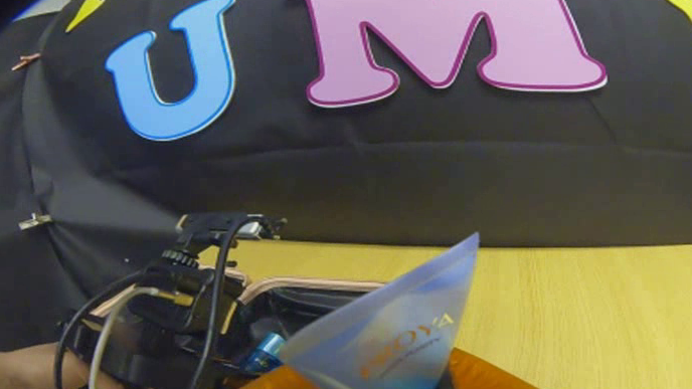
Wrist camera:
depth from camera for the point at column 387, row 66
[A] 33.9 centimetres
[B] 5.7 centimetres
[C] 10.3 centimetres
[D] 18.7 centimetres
A
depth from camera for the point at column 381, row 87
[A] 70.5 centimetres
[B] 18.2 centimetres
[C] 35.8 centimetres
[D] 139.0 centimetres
C
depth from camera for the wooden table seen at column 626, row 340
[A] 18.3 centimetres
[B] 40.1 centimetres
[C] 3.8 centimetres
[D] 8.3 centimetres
A
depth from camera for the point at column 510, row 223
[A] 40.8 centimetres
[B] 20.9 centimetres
A
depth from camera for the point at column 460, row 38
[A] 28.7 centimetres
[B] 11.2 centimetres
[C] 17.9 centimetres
A
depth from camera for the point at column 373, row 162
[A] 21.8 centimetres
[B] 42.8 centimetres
B
